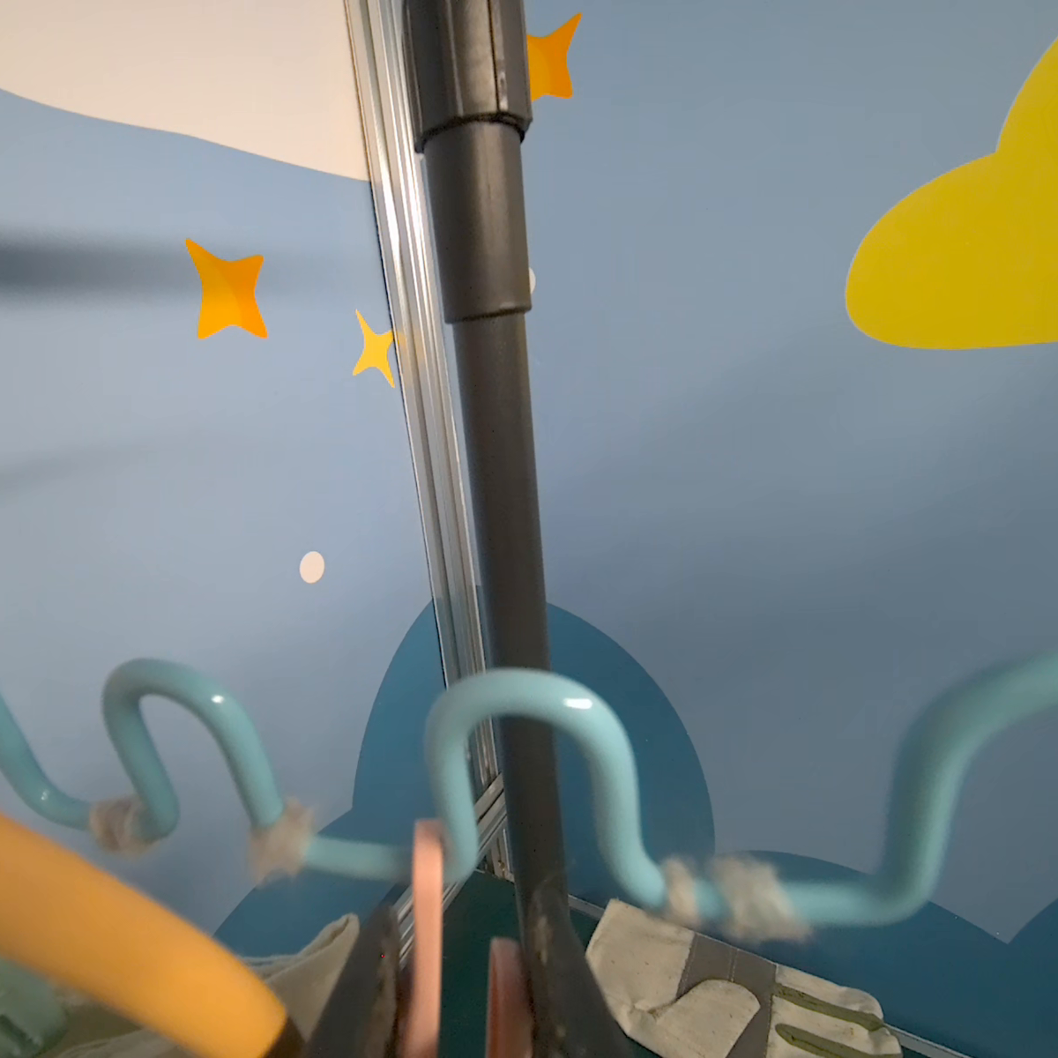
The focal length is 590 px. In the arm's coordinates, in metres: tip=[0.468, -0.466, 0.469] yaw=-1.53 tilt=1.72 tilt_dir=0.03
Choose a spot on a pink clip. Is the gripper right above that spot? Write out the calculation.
Pink clip: at (428, 880)
Going straight down, the gripper lands at: (459, 910)
Offset right in the picture ≈ -0.003 m
Offset up in the picture ≈ -0.005 m (measured in the arm's xy plane; from this camera angle, the point appears above the landing spot)
Picture right, in the arm's axes = (cos(yaw), sin(yaw)) = (cos(-1.53), sin(-1.53)) = (0.041, -0.999)
Picture up, in the arm's axes = (-sin(yaw), cos(yaw)) = (0.999, 0.041)
Move = offset right * picture right + offset up * picture up = -0.003 * (0.041, -0.999) + (-0.005) * (0.999, 0.041) = (-0.005, 0.003) m
Target = tip + move = (0.468, -0.466) + (-0.005, 0.003) = (0.463, -0.463) m
Distance to move = sqrt((-0.005)^2 + 0.003^2) = 0.006 m
Lined up (within 0.02 m)? 0.006 < 0.02, so yes
